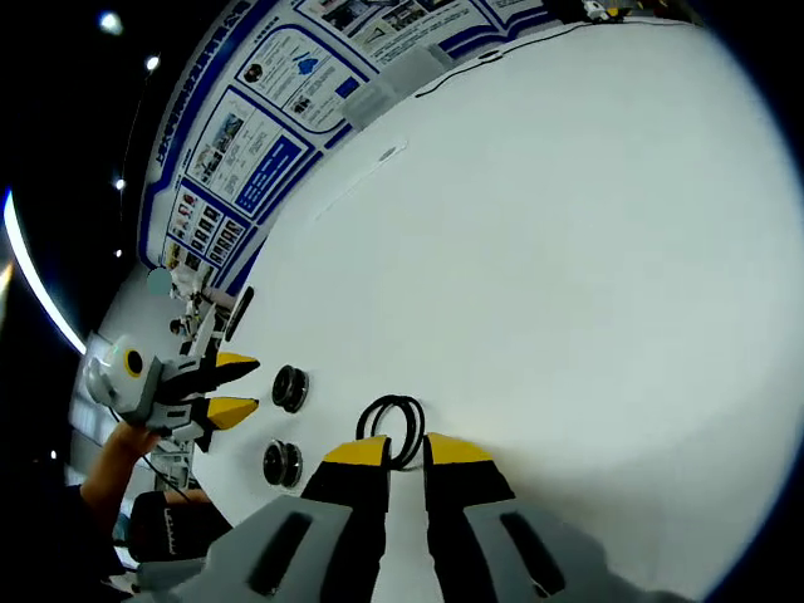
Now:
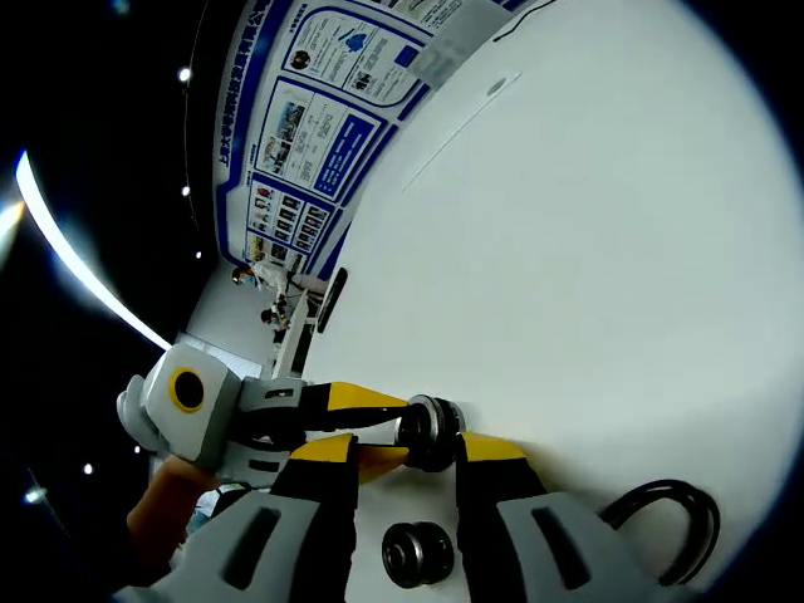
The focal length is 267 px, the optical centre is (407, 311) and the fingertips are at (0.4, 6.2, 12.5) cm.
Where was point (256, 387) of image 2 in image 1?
[172, 365]
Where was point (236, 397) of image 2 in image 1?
[159, 373]
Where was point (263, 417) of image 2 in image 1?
[177, 383]
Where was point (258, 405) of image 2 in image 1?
[173, 374]
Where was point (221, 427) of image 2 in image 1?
[152, 391]
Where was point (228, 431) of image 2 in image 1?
[155, 395]
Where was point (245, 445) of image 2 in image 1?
[166, 404]
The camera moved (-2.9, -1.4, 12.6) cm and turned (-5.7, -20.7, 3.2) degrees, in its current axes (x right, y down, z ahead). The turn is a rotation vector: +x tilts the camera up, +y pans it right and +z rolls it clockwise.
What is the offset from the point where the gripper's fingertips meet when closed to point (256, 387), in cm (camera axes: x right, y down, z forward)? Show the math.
In image 1: (172, 365)
Lens distortion: too large to triangulate
Estimated depth ≈ 16.7 cm
Right of the camera ≈ -11.0 cm
Down from the camera ≈ 5.5 cm
From the fingertips = (right, down, depth) - fingertips = (-11.0, 5.5, 16.7) - (0.4, 6.2, 12.5) = (-11.4, -0.7, 4.2) cm
Would the fingertips close on that exact spot? no
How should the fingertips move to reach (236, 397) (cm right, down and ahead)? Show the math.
In image 1: (159, 373)
Lens distortion: too large to triangulate
Estimated depth ≈ 15.8 cm
Right of the camera ≈ -12.4 cm
Down from the camera ≈ 6.2 cm
From the fingertips = (right, down, depth) - fingertips = (-12.4, 6.2, 15.8) - (0.4, 6.2, 12.5) = (-12.8, 0.0, 3.3) cm
Would the fingertips close on that exact spot? no
